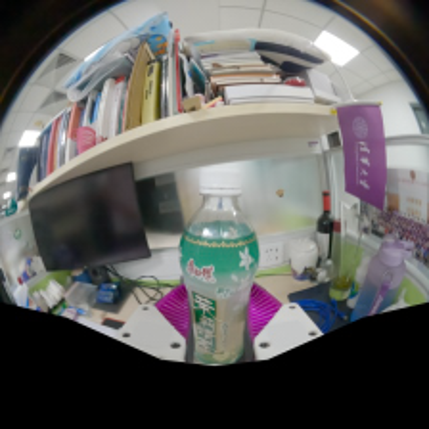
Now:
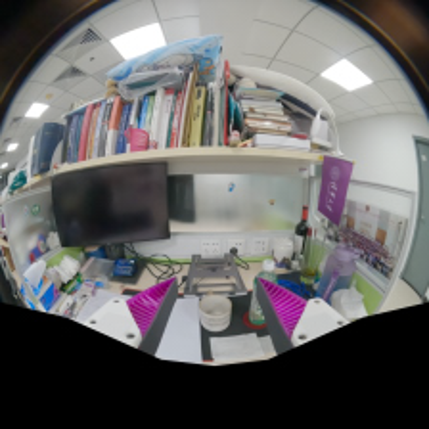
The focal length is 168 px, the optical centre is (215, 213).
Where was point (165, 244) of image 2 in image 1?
[150, 263]
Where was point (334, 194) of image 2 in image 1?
[367, 160]
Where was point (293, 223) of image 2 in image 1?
[314, 217]
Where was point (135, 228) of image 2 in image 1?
[108, 248]
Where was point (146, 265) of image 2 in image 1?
[132, 290]
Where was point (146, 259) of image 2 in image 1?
[132, 282]
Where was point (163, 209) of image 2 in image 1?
[138, 222]
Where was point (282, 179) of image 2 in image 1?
[289, 159]
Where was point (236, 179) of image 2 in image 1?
[226, 168]
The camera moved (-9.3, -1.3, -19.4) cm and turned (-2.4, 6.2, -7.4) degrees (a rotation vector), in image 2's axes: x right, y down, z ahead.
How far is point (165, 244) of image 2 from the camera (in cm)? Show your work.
Match in image 1: (150, 263)
Lens distortion: too large to triangulate
Depth by eye ≈ 75.2 cm
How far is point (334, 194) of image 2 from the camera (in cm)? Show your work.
Match in image 1: (367, 160)
Lens distortion: too large to triangulate
Depth by eye ≈ 41.6 cm
